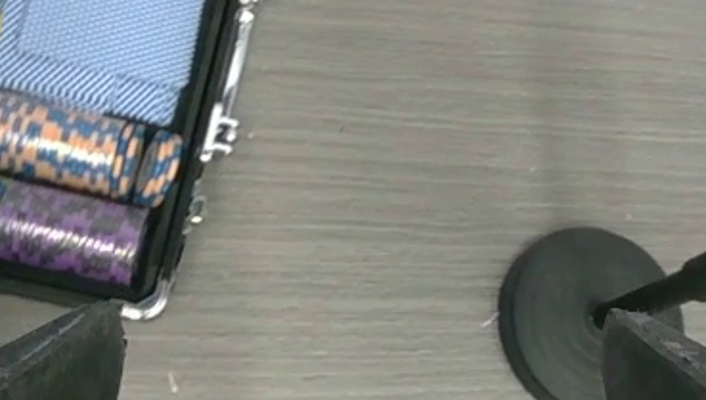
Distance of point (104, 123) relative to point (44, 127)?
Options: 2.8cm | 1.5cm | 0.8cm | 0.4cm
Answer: 2.8cm
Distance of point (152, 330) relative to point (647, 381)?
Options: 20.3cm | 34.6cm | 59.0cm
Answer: 34.6cm
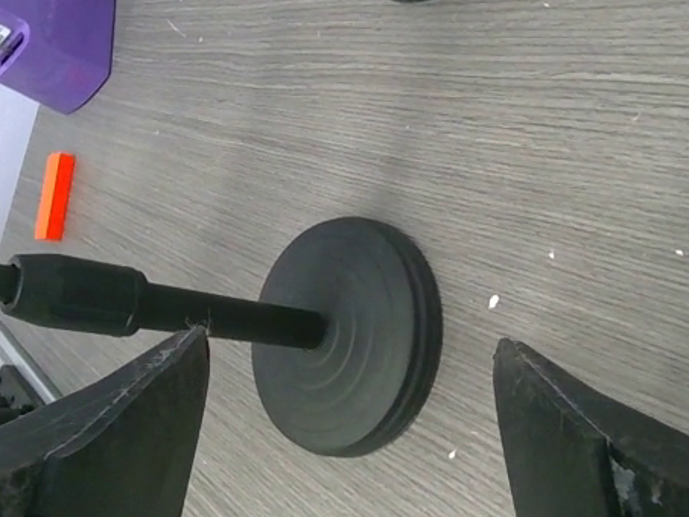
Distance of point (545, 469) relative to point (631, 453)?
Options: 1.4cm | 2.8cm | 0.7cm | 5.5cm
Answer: 2.8cm
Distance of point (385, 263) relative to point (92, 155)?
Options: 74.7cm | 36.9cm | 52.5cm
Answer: 36.9cm
